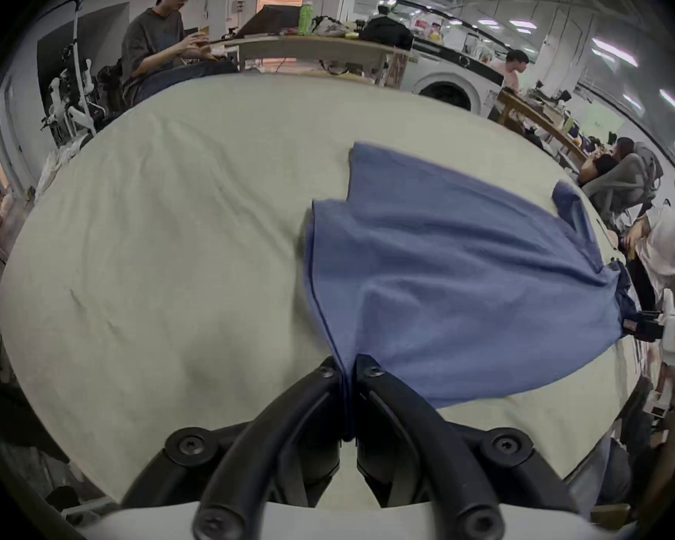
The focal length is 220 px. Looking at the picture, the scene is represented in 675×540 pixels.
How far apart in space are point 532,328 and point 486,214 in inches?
5.76

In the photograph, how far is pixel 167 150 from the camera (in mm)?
229

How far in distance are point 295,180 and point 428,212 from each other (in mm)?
145

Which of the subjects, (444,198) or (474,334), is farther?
(444,198)

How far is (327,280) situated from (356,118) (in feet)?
1.126

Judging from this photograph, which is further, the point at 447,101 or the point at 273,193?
the point at 447,101

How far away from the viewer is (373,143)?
0.285 m

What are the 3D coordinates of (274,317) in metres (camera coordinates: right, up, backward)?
(-0.043, -0.032, -0.143)

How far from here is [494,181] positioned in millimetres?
293

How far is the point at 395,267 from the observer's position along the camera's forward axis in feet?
0.569

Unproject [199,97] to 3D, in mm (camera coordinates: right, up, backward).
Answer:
(-373, 449, -377)

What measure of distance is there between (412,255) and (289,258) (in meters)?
0.101

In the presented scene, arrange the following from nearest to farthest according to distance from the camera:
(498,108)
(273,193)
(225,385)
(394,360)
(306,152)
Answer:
1. (225,385)
2. (394,360)
3. (273,193)
4. (306,152)
5. (498,108)

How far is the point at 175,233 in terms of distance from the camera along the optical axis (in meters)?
0.164

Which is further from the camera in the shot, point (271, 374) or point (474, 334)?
point (474, 334)

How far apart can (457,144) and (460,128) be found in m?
0.175

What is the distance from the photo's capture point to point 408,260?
0.576 ft

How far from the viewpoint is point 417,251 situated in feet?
0.586

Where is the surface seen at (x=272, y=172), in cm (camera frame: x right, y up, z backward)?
(-7.3, 10.7, -22.0)

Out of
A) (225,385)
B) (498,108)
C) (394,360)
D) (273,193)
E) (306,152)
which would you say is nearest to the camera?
(225,385)

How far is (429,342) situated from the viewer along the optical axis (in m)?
0.151

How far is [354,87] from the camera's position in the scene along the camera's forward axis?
1.728 ft

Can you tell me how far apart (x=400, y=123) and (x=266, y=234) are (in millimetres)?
375
